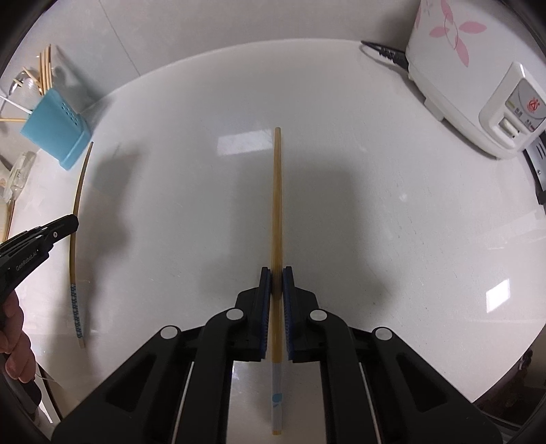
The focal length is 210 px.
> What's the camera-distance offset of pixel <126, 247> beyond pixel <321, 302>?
0.022 meters
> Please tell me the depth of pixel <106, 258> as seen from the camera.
0.160 meters
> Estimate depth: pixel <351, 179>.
0.168 meters
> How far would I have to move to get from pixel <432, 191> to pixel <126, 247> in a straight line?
0.299 meters
